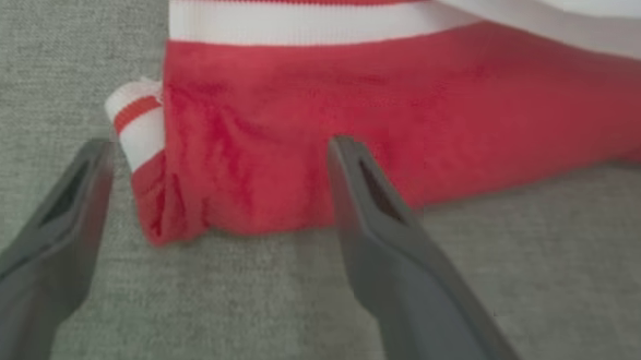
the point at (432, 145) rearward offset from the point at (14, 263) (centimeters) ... 6.0
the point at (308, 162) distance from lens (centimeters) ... 12.3
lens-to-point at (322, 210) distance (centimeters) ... 12.4
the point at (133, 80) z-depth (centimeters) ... 13.5
